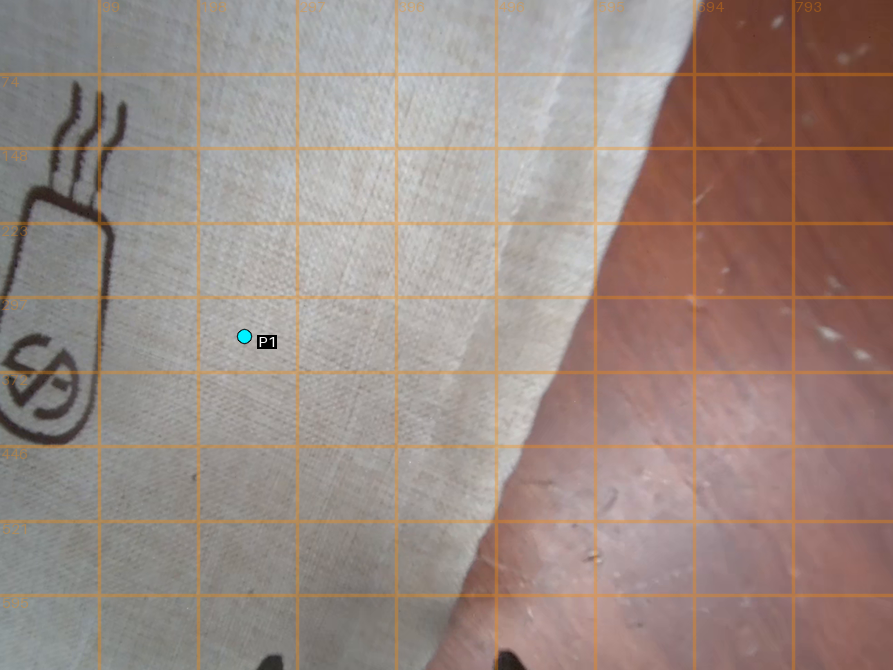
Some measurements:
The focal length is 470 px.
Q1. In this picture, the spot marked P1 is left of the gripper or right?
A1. left

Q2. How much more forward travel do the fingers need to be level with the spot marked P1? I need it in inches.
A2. 1.4 inches

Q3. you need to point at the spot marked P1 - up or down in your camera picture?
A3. up

